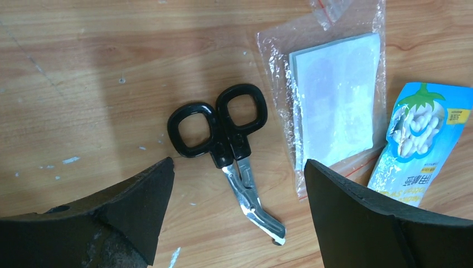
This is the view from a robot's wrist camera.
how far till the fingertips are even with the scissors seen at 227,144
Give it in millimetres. 12 mm
